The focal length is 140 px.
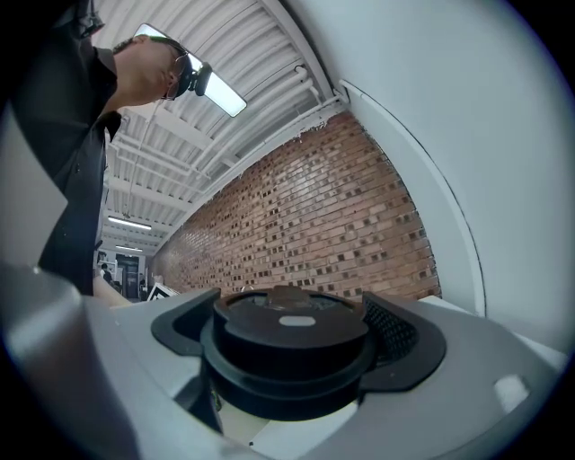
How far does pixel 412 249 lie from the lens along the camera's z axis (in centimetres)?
64.5

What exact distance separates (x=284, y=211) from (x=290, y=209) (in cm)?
6.5

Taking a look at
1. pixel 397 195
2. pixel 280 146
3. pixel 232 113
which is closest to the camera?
pixel 397 195

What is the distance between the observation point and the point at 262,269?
117.2cm

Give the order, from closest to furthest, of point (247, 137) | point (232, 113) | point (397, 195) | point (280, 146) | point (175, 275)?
point (397, 195) → point (232, 113) → point (280, 146) → point (247, 137) → point (175, 275)

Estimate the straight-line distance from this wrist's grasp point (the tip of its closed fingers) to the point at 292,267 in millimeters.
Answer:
962

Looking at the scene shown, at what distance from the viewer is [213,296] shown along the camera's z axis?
8.8cm

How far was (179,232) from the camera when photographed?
2.675 meters

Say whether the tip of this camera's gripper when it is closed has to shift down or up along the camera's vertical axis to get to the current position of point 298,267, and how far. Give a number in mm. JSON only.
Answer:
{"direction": "down", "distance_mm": 258}

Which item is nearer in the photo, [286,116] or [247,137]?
[286,116]

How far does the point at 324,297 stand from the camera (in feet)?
0.341

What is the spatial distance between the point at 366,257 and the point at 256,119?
1.639 meters

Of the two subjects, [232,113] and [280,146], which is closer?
[232,113]

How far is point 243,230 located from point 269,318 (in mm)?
1449

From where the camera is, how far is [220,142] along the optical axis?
1.433 meters

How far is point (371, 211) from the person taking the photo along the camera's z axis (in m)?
0.824

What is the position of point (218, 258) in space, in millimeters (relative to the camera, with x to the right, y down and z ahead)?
(-904, 402, 1562)

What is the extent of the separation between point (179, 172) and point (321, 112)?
2.062 metres

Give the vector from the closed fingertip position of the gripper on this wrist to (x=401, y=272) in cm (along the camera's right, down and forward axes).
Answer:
(65.9, 22.3, 54.8)

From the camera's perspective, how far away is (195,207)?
2.372m

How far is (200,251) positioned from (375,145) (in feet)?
8.198

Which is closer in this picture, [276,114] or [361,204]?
[361,204]

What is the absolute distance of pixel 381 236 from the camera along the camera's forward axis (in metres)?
0.760

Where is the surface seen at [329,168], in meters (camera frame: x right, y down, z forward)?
(0.315, -0.478, 1.054)

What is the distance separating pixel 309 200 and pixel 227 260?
3.702 feet

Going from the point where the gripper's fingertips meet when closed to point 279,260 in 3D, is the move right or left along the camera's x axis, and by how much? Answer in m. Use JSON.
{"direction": "left", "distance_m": 0.085}

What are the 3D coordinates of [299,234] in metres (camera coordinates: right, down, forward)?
(0.067, 0.061, 1.065)
